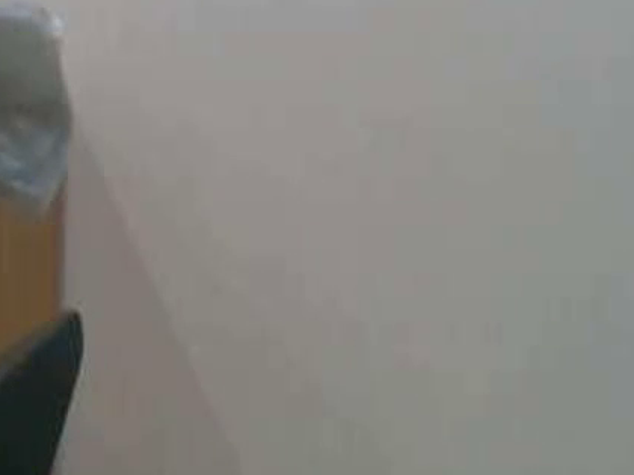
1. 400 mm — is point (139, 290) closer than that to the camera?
no
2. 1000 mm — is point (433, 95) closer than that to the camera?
yes
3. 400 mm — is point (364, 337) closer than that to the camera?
no
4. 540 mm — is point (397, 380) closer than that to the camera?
no
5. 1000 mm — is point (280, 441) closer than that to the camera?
yes
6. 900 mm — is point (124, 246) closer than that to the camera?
yes
